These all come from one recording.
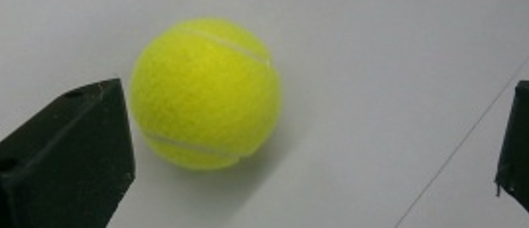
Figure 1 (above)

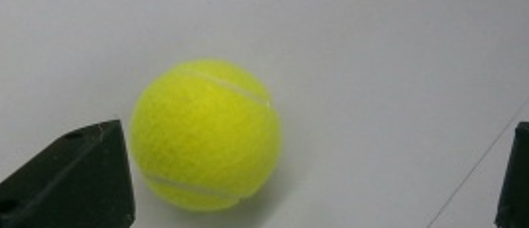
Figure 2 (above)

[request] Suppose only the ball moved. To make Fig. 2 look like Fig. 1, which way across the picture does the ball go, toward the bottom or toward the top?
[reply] toward the top
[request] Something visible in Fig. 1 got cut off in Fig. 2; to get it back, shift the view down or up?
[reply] down
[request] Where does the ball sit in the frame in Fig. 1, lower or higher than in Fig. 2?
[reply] higher
